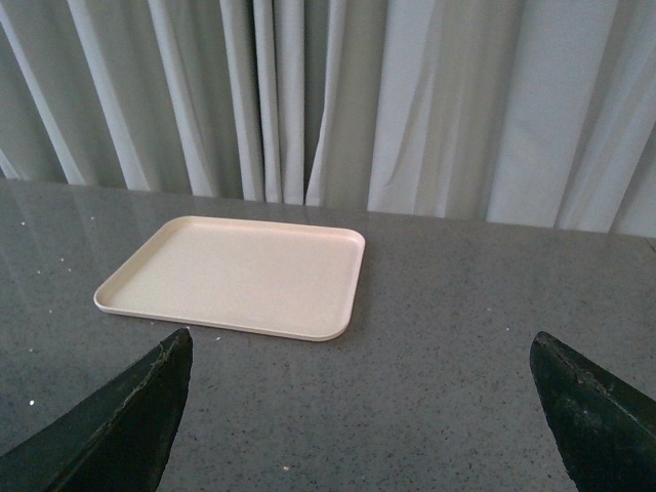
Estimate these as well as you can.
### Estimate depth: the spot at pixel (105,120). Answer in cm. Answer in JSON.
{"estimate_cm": 70.6}

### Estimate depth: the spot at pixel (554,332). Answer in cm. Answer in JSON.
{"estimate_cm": 43.6}

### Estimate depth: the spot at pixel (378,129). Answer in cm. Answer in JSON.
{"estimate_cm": 59.6}

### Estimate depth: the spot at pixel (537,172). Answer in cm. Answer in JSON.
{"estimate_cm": 57.3}

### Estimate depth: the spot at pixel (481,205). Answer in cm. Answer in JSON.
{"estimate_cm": 65.7}

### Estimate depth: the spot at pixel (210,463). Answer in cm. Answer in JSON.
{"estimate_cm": 31.5}

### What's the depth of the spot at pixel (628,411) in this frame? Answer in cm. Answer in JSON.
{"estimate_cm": 7.1}

